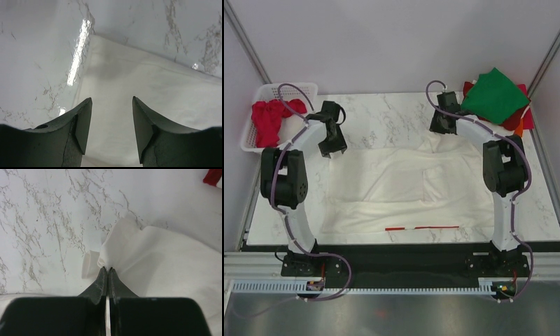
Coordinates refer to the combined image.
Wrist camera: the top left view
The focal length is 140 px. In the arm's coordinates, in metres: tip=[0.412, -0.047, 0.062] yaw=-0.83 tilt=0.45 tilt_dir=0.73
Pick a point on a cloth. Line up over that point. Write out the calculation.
Cloth: at (138, 90)
Spot straight below the gripper: (111, 82)
Gap right in the picture ≈ 0.041 m
Gap up in the picture ≈ -0.014 m
Picture right, in the arm's axes = (cos(yaw), sin(yaw)) = (cos(-0.83), sin(-0.83)) = (0.675, -0.738)
Picture up, in the arm's axes = (-sin(yaw), cos(yaw)) = (0.738, 0.675)
Move = gap right × picture right + gap up × picture up = 0.041 × (0.675, -0.738) + (-0.014) × (0.738, 0.675) = (0.017, -0.040) m
Goal = tip + move = (0.412, -0.047) + (0.017, -0.040) = (0.429, -0.087) m
Distance to move = √(0.017² + (-0.040)²) = 0.043 m
Lined up before moving (within 0.02 m)? 0.043 ≥ 0.02, so no
